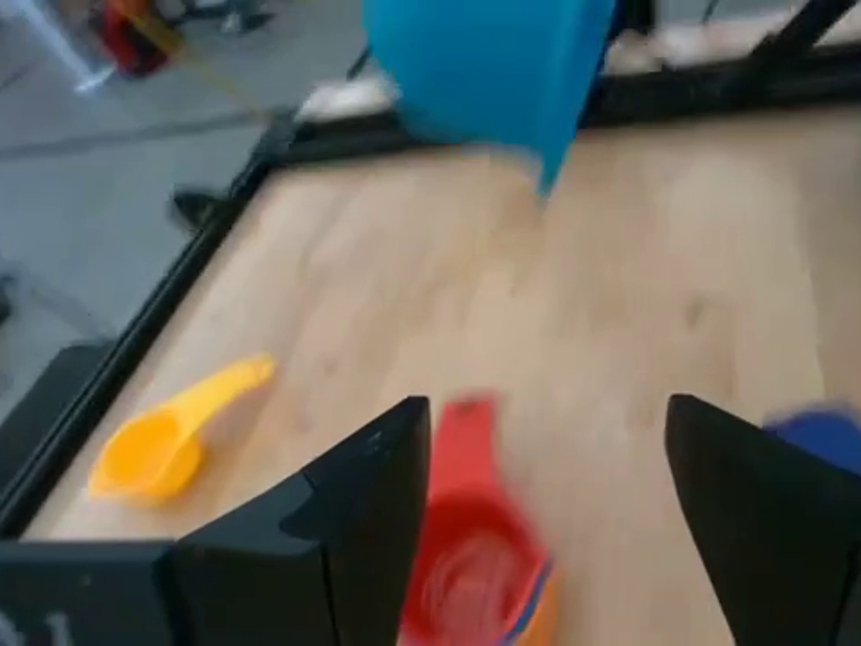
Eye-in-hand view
The z-distance from the camera to the yellow cup seen at (149,463) is 41 centimeters.
In the wrist camera view, aligning the jaws with the yellow cup seen at (149,463) takes a move of 26 centimeters to the left and 17 centimeters down.
